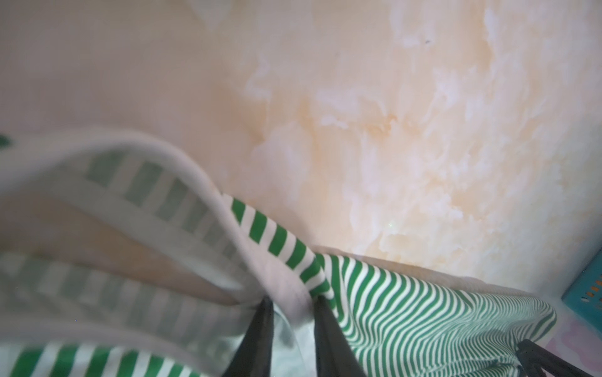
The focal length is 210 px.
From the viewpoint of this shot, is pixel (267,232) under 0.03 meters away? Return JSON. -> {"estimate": false}
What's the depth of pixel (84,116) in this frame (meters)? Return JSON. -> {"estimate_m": 0.054}
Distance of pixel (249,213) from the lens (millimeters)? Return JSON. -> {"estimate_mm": 78}
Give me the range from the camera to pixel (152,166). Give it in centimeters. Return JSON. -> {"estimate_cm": 6.1}
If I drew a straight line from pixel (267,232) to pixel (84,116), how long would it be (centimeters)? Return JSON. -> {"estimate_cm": 6.1}
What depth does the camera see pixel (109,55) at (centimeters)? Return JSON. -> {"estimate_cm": 5.2}
